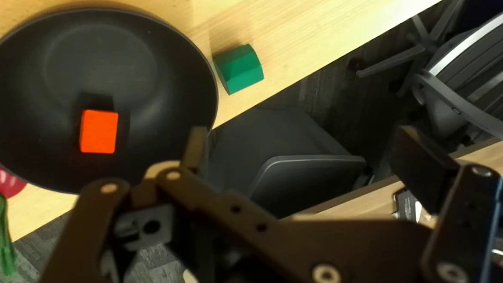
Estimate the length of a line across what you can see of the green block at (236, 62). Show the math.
Physical span ~ 4.1 cm
Endpoints: (231, 48), (247, 87)
Apparent span = sqrt((247 - 231)**2 + (87 - 48)**2) = 42 px
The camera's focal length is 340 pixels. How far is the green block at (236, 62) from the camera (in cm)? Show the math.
Depth = focal length * physical span / apparent span = 340 * 4.1 / 42 = 33.2 cm
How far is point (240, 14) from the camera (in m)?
0.313
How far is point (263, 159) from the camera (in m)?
1.299
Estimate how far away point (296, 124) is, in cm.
162.0
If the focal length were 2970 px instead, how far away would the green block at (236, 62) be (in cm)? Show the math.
Depth = focal length * physical span / apparent span = 2970 * 4.1 / 42 = 289.9 cm
